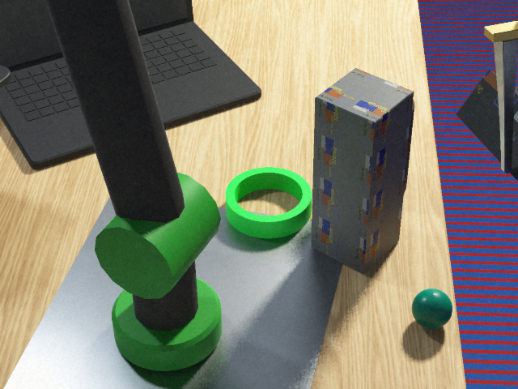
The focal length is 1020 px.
- Which is nearer in depth, pixel 146,313 or pixel 383,74? Reply in plain English.
- Pixel 146,313, by the look of it.
- Which is nearer in depth, pixel 22,116 or the box at 359,168? Reply in plain English.
- The box at 359,168, by the look of it.
- Which is nearer in depth, pixel 370,109 or pixel 55,165? Reply in plain English.
- Pixel 370,109, by the look of it.
- Which is nearer in depth, pixel 466,306 or pixel 101,309? Reply in plain English.
- Pixel 101,309, by the look of it.
- Find the depth of the ball at 431,309. Reply in plain English.
- Estimated at 0.987 m.
- Between the box at 359,168 and pixel 370,109, how far is it? Reply in plain English.
- Close to 0.061 m.
